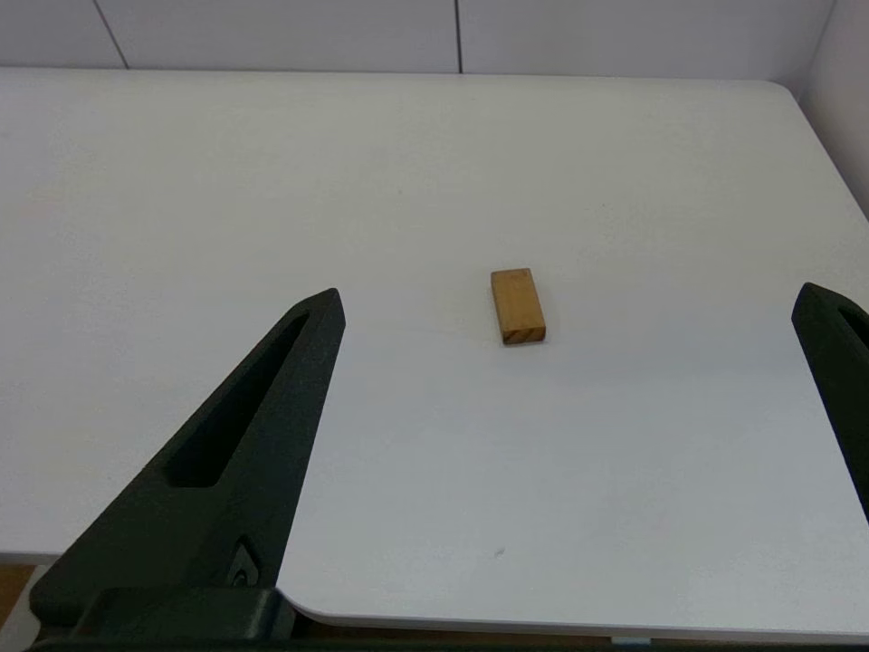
Could you tell me the width of the rectangular block, in metres?

0.031

Tell me the distance between the camera and the rectangular block. Use metres.

0.399

